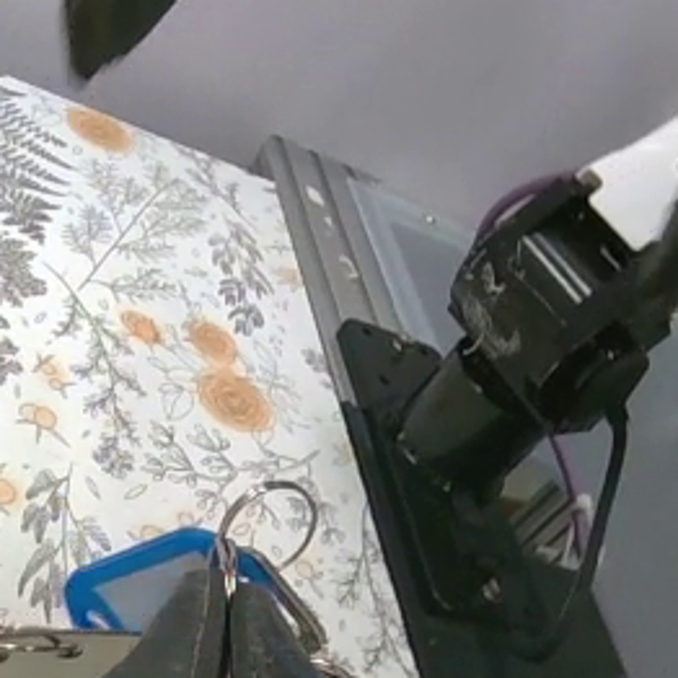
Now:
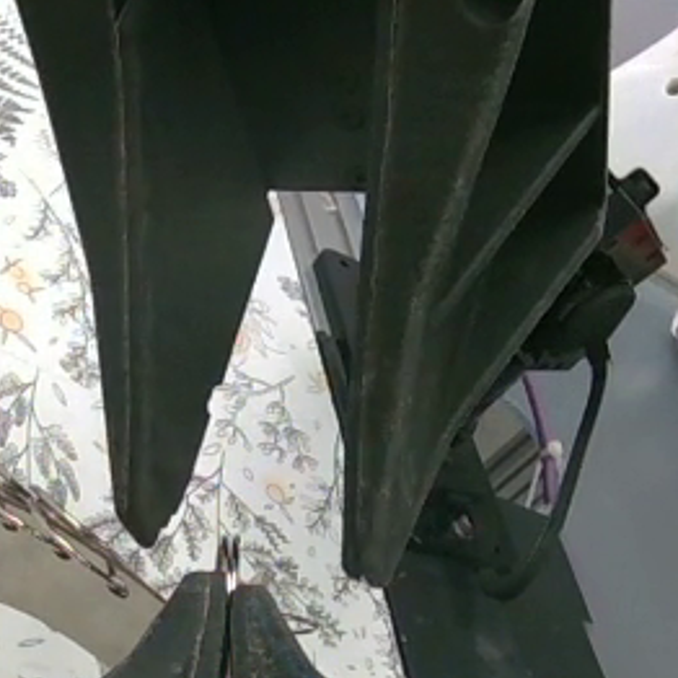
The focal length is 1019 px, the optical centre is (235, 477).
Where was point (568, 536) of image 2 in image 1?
[599, 591]
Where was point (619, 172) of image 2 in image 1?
[634, 243]
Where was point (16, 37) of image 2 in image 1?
[42, 135]
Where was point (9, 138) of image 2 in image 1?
[37, 236]
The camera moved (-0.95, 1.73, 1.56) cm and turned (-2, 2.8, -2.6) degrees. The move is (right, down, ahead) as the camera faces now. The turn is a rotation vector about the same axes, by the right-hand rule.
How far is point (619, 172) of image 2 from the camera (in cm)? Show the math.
Match in image 1: (634, 243)
Lens distortion: small
With the camera's turn undone = (634, 243) rotated by (2, -2.8, 2.6) degrees = (591, 227)
Parallax in y = 227 - 172 = 55 px
Pixels from centre = 227 - 477 = -250 px
Depth = (focal length * move down - pixels from centre * move ahead) / parallax = (1019 * 1.73 - (-250) * 1.56) / 55 = (1762.87 - (-390)) / 55 = 2152.87 / 55 = 39.1 cm
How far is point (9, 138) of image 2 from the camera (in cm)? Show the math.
Match in image 1: (37, 236)
Lens distortion: small
With the camera's turn undone = (37, 236) rotated by (2, -2.8, 2.6) degrees = (-5, 185)
Parallax in y = 185 - 138 = 47 px
Pixels from centre = 185 - 477 = -292 px
Depth = (focal length * move down - pixels from centre * move ahead) / parallax = (1019 * 1.73 - (-292) * 1.56) / 47 = (1762.87 - (-455.52)) / 47 = 2218.39 / 47 = 47.2 cm
